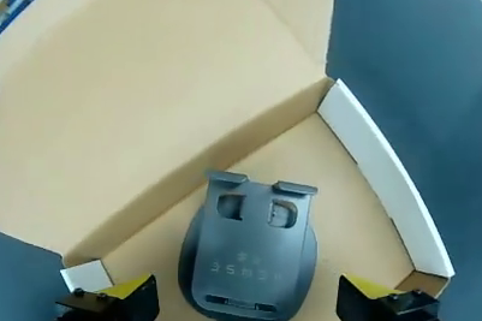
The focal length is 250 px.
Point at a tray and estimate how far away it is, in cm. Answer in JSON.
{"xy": [388, 197], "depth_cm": 15.3}
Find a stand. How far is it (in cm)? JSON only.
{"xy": [248, 262], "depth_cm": 14.5}
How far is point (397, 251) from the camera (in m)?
0.158
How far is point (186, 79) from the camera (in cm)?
12.7
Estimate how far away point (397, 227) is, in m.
0.159
